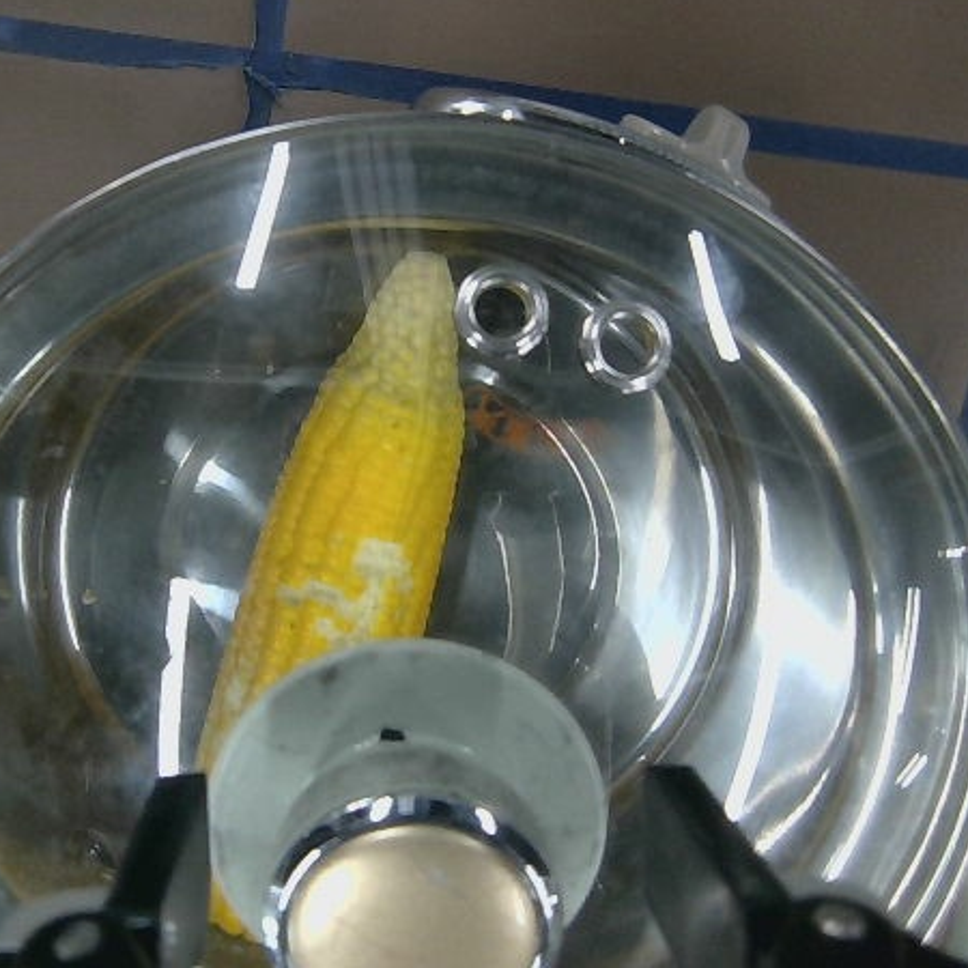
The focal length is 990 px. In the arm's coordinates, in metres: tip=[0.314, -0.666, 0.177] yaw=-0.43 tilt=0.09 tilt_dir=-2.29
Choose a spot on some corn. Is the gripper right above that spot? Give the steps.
Corn: at (351, 543)
Going straight down, the gripper lands at: (424, 818)
Error right in the picture ≈ -0.014 m
Error up in the picture ≈ 0.021 m
Picture right, in the arm's axes = (cos(yaw), sin(yaw)) = (cos(-0.43), sin(-0.43)) = (0.909, -0.417)
Picture up, in the arm's axes = (-sin(yaw), cos(yaw)) = (0.417, 0.909)
Move = error right * picture right + error up * picture up = -0.014 * (0.909, -0.417) + 0.021 * (0.417, 0.909) = (-0.004, 0.025) m
New position = tip + move = (0.314, -0.666) + (-0.004, 0.025) = (0.310, -0.641) m
Length of the move = sqrt((-0.004)^2 + 0.025^2) = 0.025 m
Lined up (within 0.02 m)? 0.025 >= 0.02, so no
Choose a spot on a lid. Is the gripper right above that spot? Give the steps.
Lid: at (723, 536)
Going straight down, the gripper lands at: (424, 818)
Error right in the picture ≈ 0.081 m
Error up in the picture ≈ 0.018 m
Picture right, in the arm's axes = (cos(yaw), sin(yaw)) = (cos(-0.43), sin(-0.43)) = (0.909, -0.417)
Picture up, in the arm's axes = (-sin(yaw), cos(yaw)) = (0.417, 0.909)
Move = error right * picture right + error up * picture up = 0.081 * (0.909, -0.417) + 0.018 * (0.417, 0.909) = (0.081, -0.017) m
New position = tip + move = (0.314, -0.666) + (0.081, -0.017) = (0.395, -0.683) m
Length of the move = sqrt(0.081^2 + (-0.017)^2) = 0.083 m
Lined up (within 0.02 m)? 0.083 >= 0.02, so no
